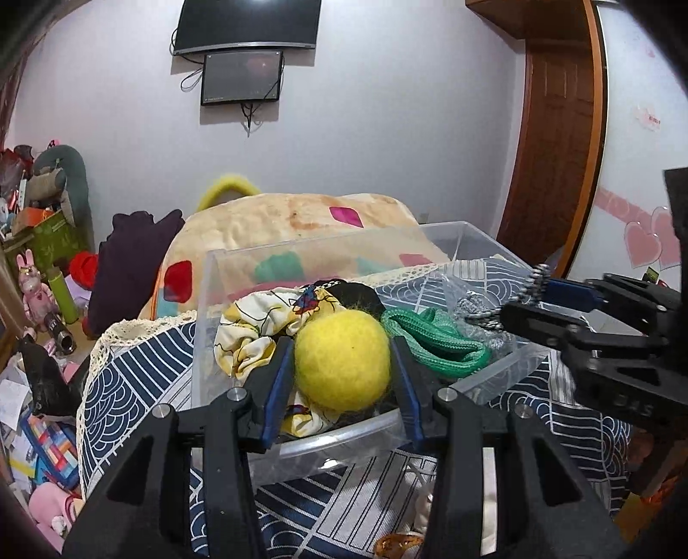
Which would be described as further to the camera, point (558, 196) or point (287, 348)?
point (558, 196)

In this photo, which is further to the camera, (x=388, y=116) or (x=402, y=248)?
(x=388, y=116)

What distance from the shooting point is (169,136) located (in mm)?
987

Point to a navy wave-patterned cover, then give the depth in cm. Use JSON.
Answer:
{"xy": [129, 378], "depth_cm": 15.9}

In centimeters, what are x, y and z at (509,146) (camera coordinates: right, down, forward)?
(141.9, -113.1, 174.3)

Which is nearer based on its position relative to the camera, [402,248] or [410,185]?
[402,248]

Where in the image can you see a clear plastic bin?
(207, 309)

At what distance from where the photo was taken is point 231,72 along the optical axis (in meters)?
0.88

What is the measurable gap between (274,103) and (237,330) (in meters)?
1.38

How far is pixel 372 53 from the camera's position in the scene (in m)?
1.09

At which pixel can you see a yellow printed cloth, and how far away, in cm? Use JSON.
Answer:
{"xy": [253, 327], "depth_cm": 13.5}

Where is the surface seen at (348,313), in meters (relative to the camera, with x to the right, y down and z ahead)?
(0.002, 0.016, 0.117)

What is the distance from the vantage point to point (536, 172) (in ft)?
5.14

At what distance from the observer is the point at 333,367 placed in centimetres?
9.8

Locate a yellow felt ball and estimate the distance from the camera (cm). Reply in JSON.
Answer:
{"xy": [342, 359], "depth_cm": 9.9}

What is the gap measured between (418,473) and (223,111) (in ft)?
4.85

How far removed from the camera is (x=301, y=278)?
0.751 ft

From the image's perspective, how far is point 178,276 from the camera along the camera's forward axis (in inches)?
18.28

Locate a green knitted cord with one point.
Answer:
(434,344)

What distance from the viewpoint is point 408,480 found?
0.12 meters

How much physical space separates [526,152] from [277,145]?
190.6cm

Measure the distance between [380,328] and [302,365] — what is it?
0.04m
